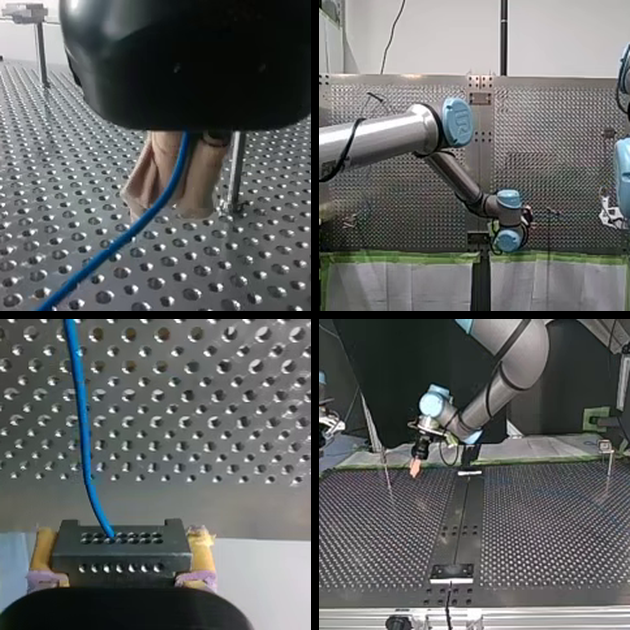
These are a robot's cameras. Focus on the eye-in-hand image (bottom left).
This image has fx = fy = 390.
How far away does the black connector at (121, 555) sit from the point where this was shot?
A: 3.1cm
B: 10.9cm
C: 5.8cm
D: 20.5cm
B
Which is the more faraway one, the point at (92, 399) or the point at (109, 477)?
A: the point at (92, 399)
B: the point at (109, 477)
B
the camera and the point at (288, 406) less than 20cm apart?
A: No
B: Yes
A
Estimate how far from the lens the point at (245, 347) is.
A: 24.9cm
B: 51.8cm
A
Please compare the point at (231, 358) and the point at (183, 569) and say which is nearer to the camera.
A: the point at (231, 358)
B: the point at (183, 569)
B
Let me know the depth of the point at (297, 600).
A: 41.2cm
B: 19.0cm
A
